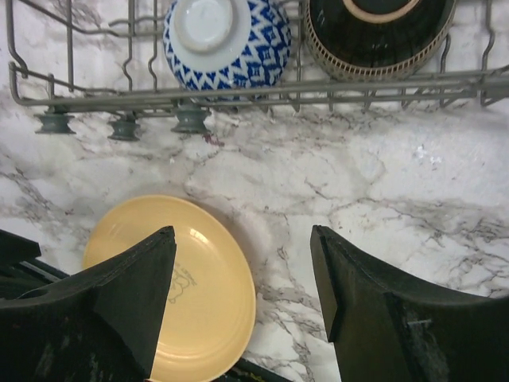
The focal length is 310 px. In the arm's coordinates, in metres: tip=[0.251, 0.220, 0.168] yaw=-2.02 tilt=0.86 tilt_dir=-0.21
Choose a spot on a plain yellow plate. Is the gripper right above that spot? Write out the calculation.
Plain yellow plate: at (211, 304)
Spot straight below the gripper: (295, 206)
Error right in the picture ~ -0.089 m
Error up in the picture ~ -0.104 m
Picture right, in the arm's axes = (cos(yaw), sin(yaw)) = (cos(-2.02), sin(-2.02)) = (-0.434, -0.901)
Picture up, in the arm's axes = (-sin(yaw), cos(yaw)) = (0.901, -0.434)
Move = error right * picture right + error up * picture up = -0.089 * (-0.434, -0.901) + (-0.104) * (0.901, -0.434) = (-0.055, 0.125) m
New position = tip + move = (0.251, 0.220) + (-0.055, 0.125) = (0.196, 0.345) m
Distance to move = sqrt((-0.055)**2 + 0.125**2) = 0.137 m
Lined up (within 0.02 m)? 0.137 >= 0.02, so no
